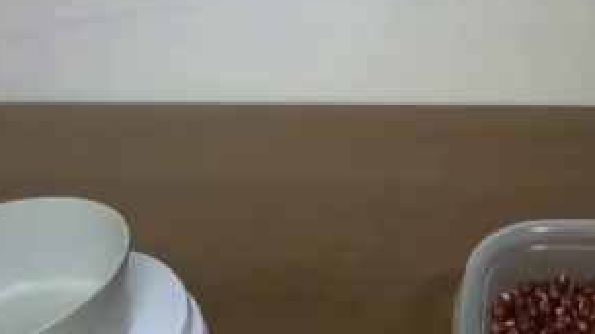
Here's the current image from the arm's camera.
Operator: Which of these two is further from the camera: the point at (173, 287), the point at (273, 255)?
Robot: the point at (273, 255)
Operator: By how much does the camera's distance to the point at (27, 154) exceed its distance to the point at (167, 230)? Round it.
Robot: 15 cm
Operator: What is the distance between the point at (46, 259) and the point at (173, 287), measured point to point? Round it.
Robot: 7 cm
Operator: what depth is the point at (23, 326) at
Round it.
Robot: 34 cm
Operator: Distance of the point at (46, 259) from the lens? Round it.
Robot: 36 cm
Operator: Give the depth of the point at (179, 179) relative to the camera. Round it.
Robot: 55 cm
Operator: What's the as-the-crow-flies distance from the point at (23, 326) to the point at (167, 230)? Round it.
Robot: 15 cm
